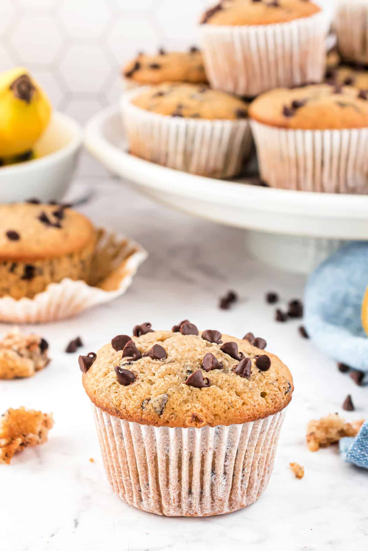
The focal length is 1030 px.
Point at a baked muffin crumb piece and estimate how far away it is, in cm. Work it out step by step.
Position in the image: (330, 431)
Endpoints: (307, 437), (363, 421)
Size in pixels = sqrt((363 - 307)^2 + (437 - 421)^2) = 58 px
Physical size: about 2.2 cm
Distance from the camera = focal length * physical size / size in pixels = 1030 * 2.2 / 58 = 39.1 cm
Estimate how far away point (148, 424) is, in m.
0.335
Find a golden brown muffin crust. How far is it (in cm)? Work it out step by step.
Position in the image: (180, 397)
Endpoints: (82, 379), (293, 387)
Size in pixels = sqrt((293 - 82)^2 + (387 - 379)^2) = 211 px
Physical size: about 7.0 cm
Distance from the camera = focal length * physical size / size in pixels = 1030 * 7.0 / 211 = 34.2 cm
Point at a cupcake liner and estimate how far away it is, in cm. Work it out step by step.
Position in the image: (188, 463)
Endpoints: (104, 462), (272, 465)
Size in pixels = sqrt((272 - 104)^2 + (465 - 462)^2) = 168 px
Physical size: about 5.7 cm
Distance from the camera = focal length * physical size / size in pixels = 1030 * 5.7 / 168 = 34.9 cm
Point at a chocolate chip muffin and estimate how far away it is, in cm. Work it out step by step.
Position in the image: (186, 417)
Endpoints: (79, 359), (272, 462)
Size in pixels = sqrt((272 - 79)^2 + (462 - 359)^2) = 219 px
Physical size: about 7.4 cm
Distance from the camera = focal length * physical size / size in pixels = 1030 * 7.4 / 219 = 34.8 cm
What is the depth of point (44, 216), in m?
0.494
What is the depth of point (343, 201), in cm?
46.1
